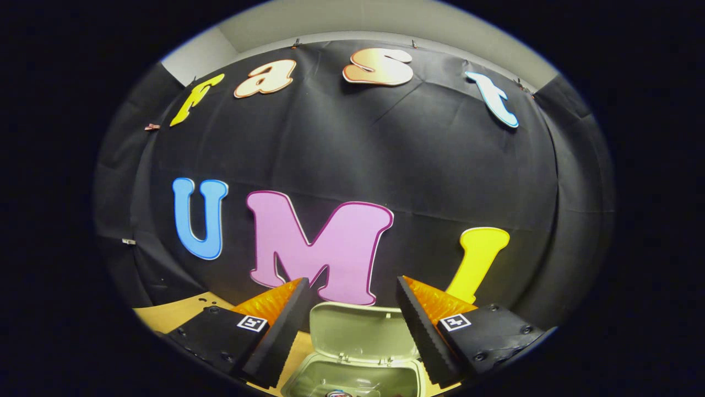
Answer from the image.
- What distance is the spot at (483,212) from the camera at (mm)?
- around 317 mm
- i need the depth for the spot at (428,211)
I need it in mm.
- around 335 mm
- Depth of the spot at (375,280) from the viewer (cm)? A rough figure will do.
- around 35 cm
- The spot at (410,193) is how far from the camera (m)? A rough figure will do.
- around 0.34 m
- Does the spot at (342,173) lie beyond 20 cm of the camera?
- yep
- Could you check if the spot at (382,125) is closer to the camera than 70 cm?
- yep
